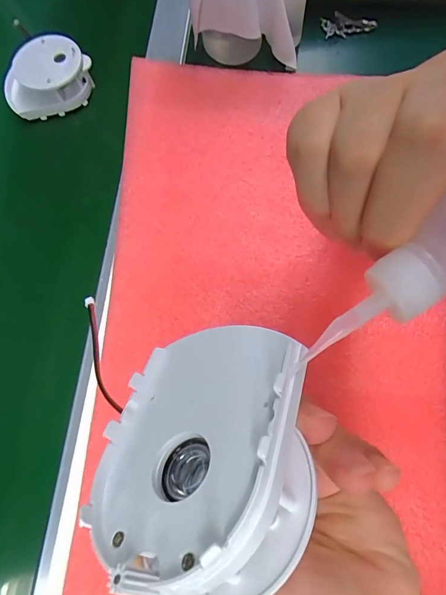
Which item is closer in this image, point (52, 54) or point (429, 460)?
point (429, 460)

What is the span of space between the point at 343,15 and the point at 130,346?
0.377 m

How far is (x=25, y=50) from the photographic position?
1.175ft

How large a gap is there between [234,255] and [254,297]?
0.132 feet

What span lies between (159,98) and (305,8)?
168 mm

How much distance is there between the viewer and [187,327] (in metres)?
0.281

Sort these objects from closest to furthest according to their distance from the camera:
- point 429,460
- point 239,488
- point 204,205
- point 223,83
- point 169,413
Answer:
point 239,488, point 169,413, point 429,460, point 204,205, point 223,83

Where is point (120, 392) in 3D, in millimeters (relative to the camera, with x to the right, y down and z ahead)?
(-74, 70, 267)

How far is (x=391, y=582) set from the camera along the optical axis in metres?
0.121

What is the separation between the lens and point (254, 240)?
30.0 cm

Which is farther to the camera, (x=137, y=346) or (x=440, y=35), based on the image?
(x=440, y=35)

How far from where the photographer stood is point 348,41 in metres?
0.368

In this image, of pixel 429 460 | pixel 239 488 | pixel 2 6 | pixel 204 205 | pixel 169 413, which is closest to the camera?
pixel 239 488

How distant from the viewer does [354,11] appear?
1.151ft

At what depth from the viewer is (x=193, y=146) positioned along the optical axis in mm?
331

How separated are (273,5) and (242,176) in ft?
0.506

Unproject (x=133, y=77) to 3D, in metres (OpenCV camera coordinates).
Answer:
(-0.081, -0.204, 0.350)

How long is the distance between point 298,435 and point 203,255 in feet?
0.671

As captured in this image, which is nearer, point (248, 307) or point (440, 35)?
point (248, 307)

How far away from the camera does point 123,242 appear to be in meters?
0.304

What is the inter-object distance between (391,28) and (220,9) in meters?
0.187

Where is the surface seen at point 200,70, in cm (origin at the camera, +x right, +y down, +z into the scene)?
(-2.0, -21.6, 35.2)

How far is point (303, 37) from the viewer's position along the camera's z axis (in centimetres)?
37.1
